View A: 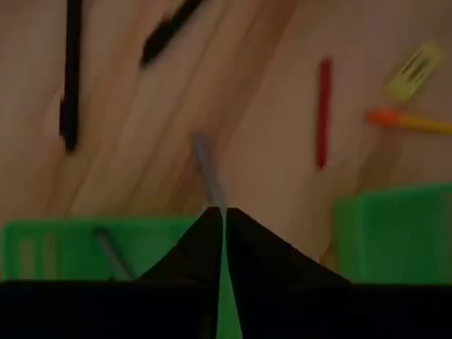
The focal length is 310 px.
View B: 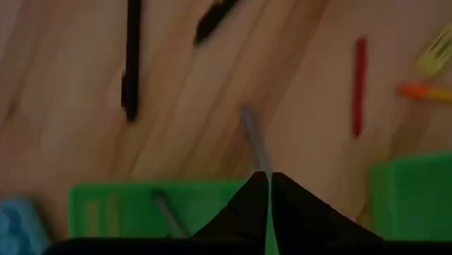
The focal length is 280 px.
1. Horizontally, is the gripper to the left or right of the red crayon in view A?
left
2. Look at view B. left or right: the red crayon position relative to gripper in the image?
right
